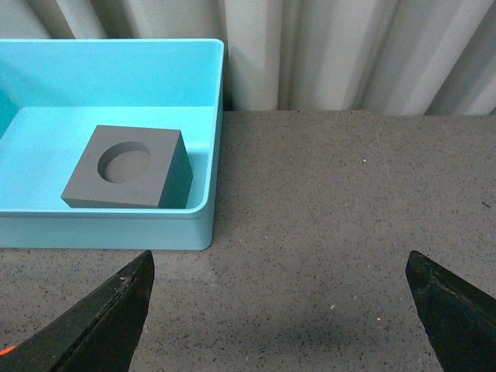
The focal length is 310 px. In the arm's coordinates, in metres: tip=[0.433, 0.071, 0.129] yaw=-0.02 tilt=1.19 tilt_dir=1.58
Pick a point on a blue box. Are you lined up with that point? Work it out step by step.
Blue box: pixel (64, 87)
Spot straight below the gripper: (267, 365)
Gap right in the image ~ -0.274 m
Gap up in the image ~ 0.324 m
Image right, in the arm's axes = (cos(yaw), sin(yaw)) = (cos(-0.02), sin(-0.02)) = (1.000, -0.020)
Image up, in the arm's axes = (-sin(yaw), cos(yaw)) = (0.020, 1.000)
Move = gap right * image right + gap up * image up = -0.274 * (1.000, -0.020) + 0.324 * (0.020, 1.000) = (-0.268, 0.329) m
Target = tip + move = (0.433, 0.071) + (-0.268, 0.329) = (0.165, 0.400) m
Distance to move = sqrt((-0.268)**2 + 0.329**2) = 0.424 m
Lined up (within 0.02 m)? 0.424 >= 0.02, so no
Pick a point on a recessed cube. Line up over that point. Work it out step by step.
Recessed cube: pixel (129, 167)
Spot straight below the gripper: (267, 365)
Gap right in the image ~ -0.132 m
Gap up in the image ~ 0.156 m
Image right, in the arm's axes = (cos(yaw), sin(yaw)) = (cos(-0.02), sin(-0.02)) = (1.000, -0.020)
Image up, in the arm's axes = (-sin(yaw), cos(yaw)) = (0.020, 1.000)
Move = gap right * image right + gap up * image up = -0.132 * (1.000, -0.020) + 0.156 * (0.020, 1.000) = (-0.129, 0.159) m
Target = tip + move = (0.433, 0.071) + (-0.129, 0.159) = (0.304, 0.230) m
Distance to move = sqrt((-0.129)**2 + 0.159**2) = 0.205 m
Already lined up (within 0.02 m)? 0.205 >= 0.02, so no
